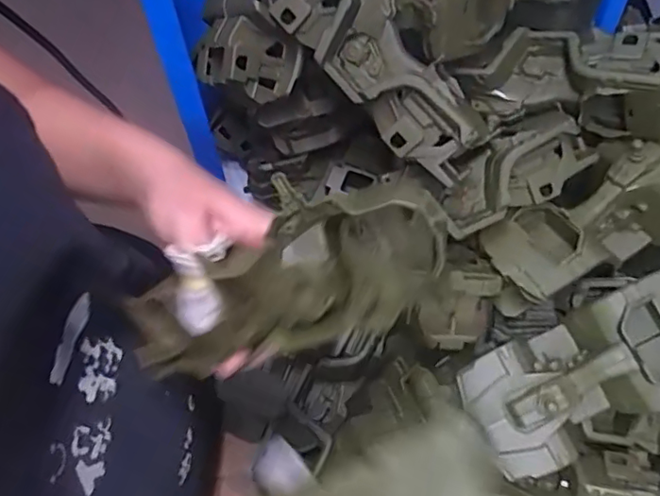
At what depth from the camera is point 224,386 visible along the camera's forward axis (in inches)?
18.37

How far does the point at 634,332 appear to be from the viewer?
401mm

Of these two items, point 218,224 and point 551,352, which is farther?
point 551,352

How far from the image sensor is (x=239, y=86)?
41.0 centimetres

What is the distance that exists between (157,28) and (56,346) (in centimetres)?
21.4

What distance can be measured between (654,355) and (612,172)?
0.432 feet

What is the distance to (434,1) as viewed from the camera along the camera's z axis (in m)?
0.39

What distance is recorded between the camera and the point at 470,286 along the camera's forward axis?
41.8 cm

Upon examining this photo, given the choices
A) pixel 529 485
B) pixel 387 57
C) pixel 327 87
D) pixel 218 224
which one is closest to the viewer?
pixel 218 224

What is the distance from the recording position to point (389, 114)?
0.39m

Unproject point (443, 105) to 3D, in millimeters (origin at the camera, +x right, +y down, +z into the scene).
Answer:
(73, -93, 366)

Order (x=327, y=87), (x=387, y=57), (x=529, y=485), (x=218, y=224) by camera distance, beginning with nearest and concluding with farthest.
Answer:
1. (x=218, y=224)
2. (x=387, y=57)
3. (x=529, y=485)
4. (x=327, y=87)

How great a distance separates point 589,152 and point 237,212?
28.7cm

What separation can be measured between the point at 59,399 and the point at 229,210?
11.9 centimetres

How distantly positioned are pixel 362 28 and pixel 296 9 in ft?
0.16

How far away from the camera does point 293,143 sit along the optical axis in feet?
1.66

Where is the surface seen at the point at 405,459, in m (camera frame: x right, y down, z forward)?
(0.025, 0.069, 0.196)

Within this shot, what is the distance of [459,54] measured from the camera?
436 millimetres

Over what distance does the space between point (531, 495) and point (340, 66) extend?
0.33 meters

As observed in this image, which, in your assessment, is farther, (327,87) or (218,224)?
(327,87)

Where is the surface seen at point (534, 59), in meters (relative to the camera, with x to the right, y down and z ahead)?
(0.163, -0.151, 0.447)

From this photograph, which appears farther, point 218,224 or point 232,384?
point 232,384

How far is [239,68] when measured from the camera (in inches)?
15.81
